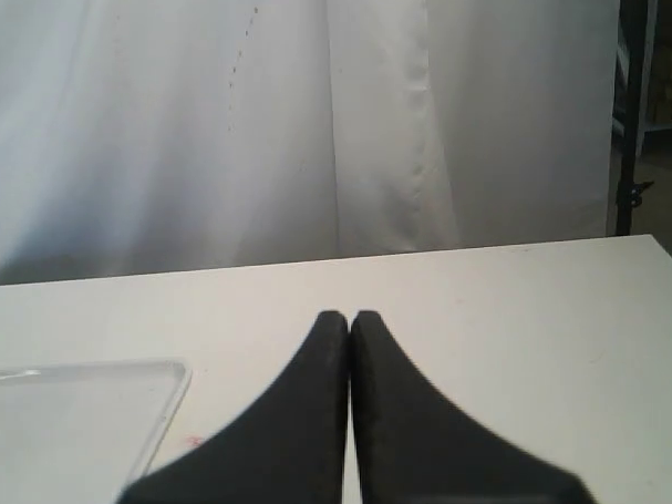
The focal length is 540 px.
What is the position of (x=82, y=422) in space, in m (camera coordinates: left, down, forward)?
(0.223, 0.150, 0.494)

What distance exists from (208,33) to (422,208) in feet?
1.294

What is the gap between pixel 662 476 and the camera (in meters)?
0.380

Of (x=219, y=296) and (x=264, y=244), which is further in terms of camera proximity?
(x=264, y=244)

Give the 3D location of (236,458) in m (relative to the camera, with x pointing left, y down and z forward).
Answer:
(0.011, 0.023, 0.064)

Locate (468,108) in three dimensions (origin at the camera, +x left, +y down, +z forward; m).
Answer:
(-0.191, -0.207, 0.778)

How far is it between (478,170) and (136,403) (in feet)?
1.861

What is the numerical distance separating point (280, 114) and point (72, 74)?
0.944 feet

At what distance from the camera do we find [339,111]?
0.769 m

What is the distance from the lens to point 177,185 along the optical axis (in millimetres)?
821

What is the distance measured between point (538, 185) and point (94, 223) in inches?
26.88

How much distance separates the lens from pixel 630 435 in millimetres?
414

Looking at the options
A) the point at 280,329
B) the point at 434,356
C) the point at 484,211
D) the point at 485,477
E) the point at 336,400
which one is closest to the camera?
the point at 485,477

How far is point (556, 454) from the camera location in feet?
1.336

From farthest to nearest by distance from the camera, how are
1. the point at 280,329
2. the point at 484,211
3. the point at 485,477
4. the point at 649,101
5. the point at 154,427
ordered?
the point at 649,101
the point at 484,211
the point at 280,329
the point at 154,427
the point at 485,477

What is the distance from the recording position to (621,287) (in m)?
0.582

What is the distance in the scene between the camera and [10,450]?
0.474 metres

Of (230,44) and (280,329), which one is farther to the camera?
(230,44)

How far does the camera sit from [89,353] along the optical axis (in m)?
0.587

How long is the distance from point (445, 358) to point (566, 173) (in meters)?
0.466

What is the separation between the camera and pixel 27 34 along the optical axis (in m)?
0.725

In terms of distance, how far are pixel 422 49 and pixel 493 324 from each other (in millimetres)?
397

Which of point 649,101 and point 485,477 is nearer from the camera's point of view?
point 485,477
